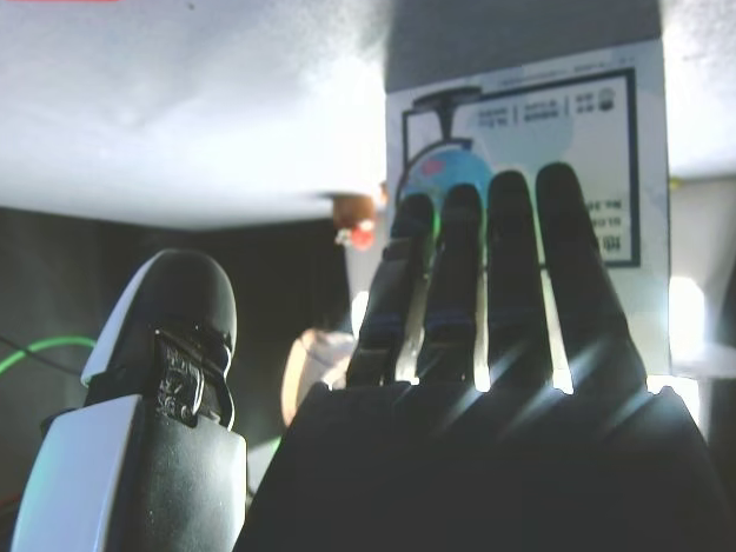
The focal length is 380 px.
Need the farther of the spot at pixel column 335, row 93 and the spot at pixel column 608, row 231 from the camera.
The spot at pixel column 335, row 93
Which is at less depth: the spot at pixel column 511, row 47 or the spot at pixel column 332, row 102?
The spot at pixel column 511, row 47
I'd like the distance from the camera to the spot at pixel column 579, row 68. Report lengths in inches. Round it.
7 inches
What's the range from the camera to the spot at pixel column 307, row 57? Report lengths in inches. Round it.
8 inches
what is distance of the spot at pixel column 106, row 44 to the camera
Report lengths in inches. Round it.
8 inches
